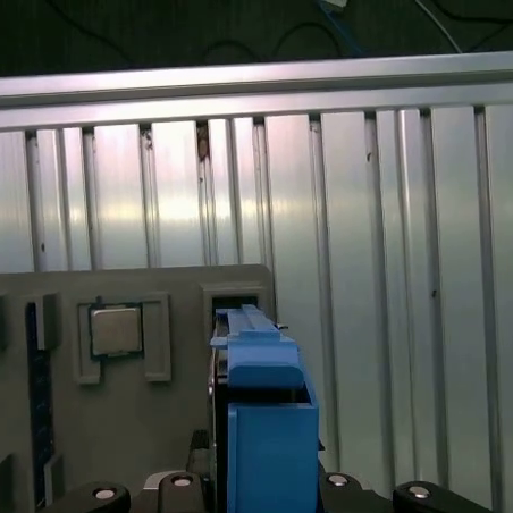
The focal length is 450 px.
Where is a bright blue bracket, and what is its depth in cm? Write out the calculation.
Pixel: (271, 436)
Edge pixels: (228, 417), (317, 408)
Apparent size = sqrt((317 - 228)**2 + (417 - 408)**2) = 89 px
Physical size ~ 2.1 cm
Depth = focal length * physical size / apparent size = 450 * 2.1 / 89 = 10.6 cm
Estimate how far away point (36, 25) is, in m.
1.12
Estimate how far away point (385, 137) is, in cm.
32.1
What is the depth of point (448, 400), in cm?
32.6
